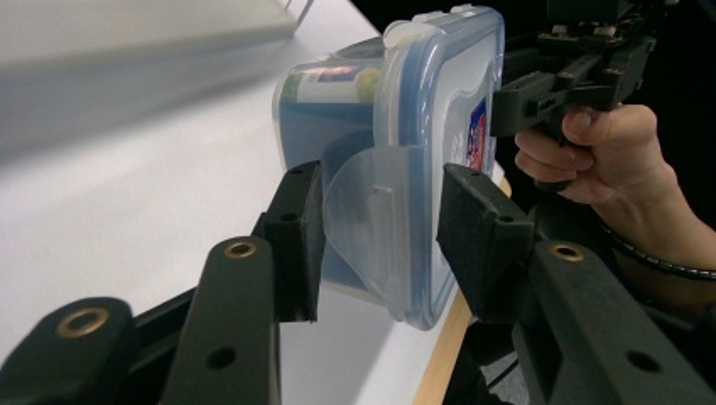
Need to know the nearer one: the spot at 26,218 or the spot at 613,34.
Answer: the spot at 26,218
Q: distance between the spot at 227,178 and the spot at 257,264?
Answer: Looks like 0.167 m.
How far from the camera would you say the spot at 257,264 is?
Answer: 0.071 m from the camera.
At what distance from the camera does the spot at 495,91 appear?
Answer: Depth: 0.169 m.
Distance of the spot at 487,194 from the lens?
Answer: 0.087 m or so.
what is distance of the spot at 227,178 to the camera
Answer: Its depth is about 0.224 m.
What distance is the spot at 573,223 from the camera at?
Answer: The depth is 0.380 m.
